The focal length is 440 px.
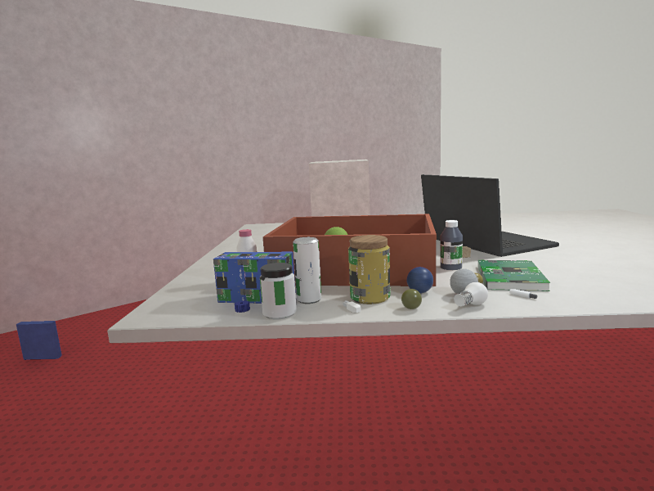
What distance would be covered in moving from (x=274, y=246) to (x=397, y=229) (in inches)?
15.98

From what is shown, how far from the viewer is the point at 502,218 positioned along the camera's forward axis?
1.801m

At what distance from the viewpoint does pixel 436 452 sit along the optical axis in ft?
5.918

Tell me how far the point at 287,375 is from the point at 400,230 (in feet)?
4.977

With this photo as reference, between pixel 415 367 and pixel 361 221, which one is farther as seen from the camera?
pixel 415 367

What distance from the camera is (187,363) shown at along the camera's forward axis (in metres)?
2.686

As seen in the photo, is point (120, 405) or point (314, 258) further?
point (120, 405)

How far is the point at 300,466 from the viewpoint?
176.3cm

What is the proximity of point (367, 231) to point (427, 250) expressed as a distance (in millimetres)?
329

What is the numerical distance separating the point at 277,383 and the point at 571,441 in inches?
55.95

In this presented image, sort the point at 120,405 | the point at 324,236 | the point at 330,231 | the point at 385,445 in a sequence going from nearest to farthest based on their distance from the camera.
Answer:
the point at 324,236
the point at 330,231
the point at 385,445
the point at 120,405

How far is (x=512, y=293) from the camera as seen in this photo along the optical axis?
90.7cm

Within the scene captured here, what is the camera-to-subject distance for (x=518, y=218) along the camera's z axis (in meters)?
1.801

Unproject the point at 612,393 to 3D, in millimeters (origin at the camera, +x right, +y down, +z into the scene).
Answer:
(1411, 729, 2160)

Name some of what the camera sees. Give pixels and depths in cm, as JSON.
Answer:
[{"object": "jar", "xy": [278, 290], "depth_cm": 82.3}, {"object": "book", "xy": [512, 275], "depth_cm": 98.1}, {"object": "bottle", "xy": [451, 246], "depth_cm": 109.7}, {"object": "ball", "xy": [462, 280], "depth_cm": 89.3}]

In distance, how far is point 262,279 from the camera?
0.833m

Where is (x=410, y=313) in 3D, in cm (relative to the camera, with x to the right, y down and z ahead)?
(16.1, 13.0, 84.1)

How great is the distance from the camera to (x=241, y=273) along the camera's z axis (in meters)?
0.927
